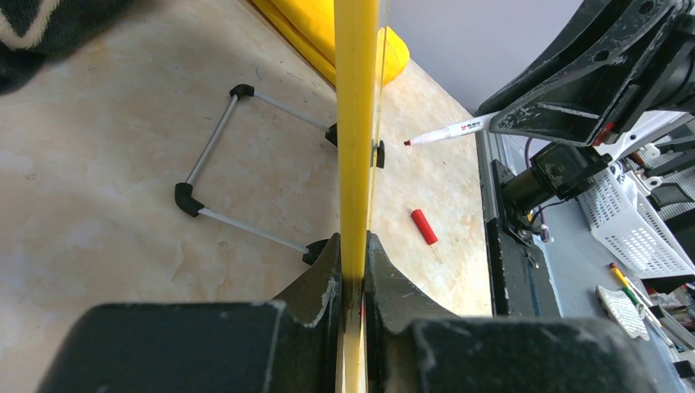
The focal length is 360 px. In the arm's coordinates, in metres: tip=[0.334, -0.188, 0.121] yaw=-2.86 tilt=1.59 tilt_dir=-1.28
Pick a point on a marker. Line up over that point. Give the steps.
Marker: at (476, 124)
Where the gripper would land: (254, 328)
Error right in the image ~ 0.090 m
Error up in the image ~ 0.121 m
Image right, in the arm's axes = (cos(yaw), sin(yaw)) = (cos(-2.86), sin(-2.86)) = (-0.961, -0.278)
Image up, in the arm's axes = (-sin(yaw), cos(yaw)) = (0.278, -0.961)
Move = error right * image right + error up * image up = 0.090 * (-0.961, -0.278) + 0.121 * (0.278, -0.961) = (-0.053, -0.141) m
Goal = tip + move = (0.334, -0.188) + (-0.053, -0.141) = (0.281, -0.329) m
Length of the move = sqrt((-0.053)**2 + (-0.141)**2) = 0.151 m
Lined up before the move (within 0.02 m)? 0.151 >= 0.02, so no
